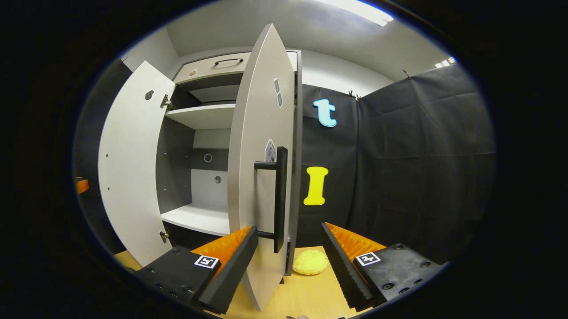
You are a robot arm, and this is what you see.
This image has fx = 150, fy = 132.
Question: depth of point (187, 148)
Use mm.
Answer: 582 mm

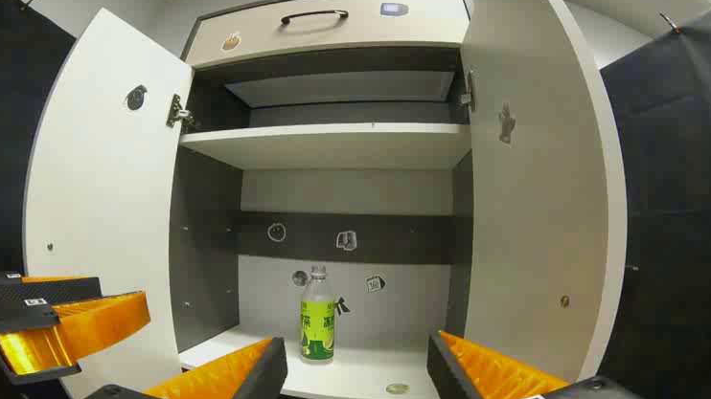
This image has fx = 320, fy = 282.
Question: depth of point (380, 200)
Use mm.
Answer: 653 mm

